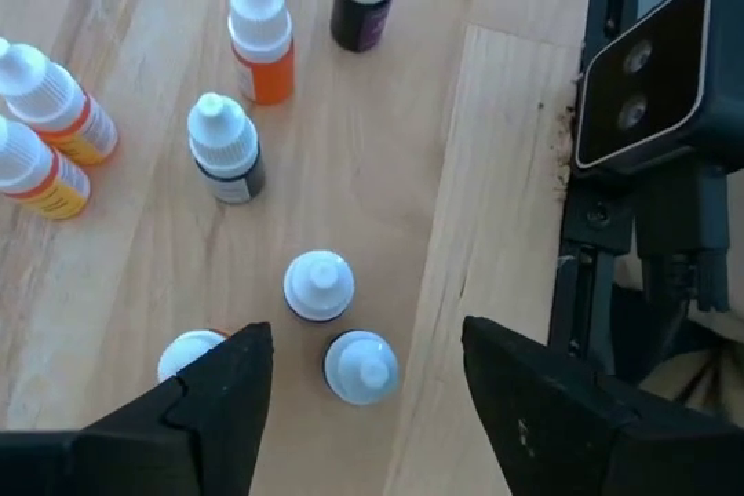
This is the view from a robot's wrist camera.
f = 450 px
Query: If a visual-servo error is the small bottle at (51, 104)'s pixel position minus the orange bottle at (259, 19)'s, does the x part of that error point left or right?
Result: left
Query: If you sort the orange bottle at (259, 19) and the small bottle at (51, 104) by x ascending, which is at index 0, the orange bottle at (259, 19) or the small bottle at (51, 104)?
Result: the small bottle
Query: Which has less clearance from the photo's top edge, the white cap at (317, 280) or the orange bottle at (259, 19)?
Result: the orange bottle
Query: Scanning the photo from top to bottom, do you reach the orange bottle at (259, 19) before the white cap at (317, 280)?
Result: yes
